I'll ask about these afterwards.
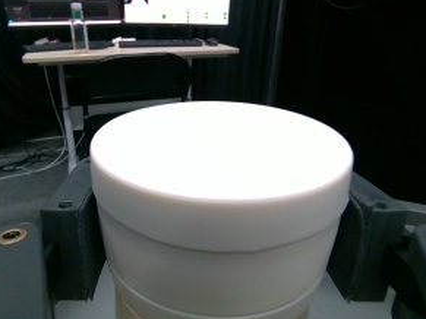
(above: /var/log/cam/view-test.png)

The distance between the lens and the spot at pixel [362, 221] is 7.7 centimeters.
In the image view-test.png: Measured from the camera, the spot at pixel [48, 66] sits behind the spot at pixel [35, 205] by 29.7 centimeters.
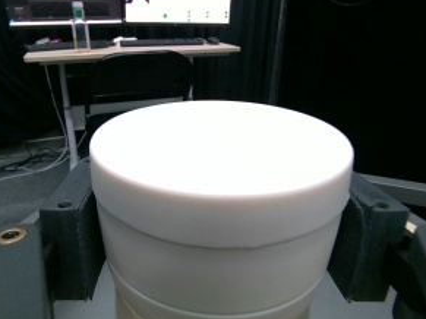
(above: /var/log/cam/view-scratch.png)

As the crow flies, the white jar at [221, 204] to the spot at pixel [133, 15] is 201.9 centimeters.
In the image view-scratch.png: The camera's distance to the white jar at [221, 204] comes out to 5.4 centimeters.
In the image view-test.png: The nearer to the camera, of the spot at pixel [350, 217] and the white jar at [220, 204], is the white jar at [220, 204].
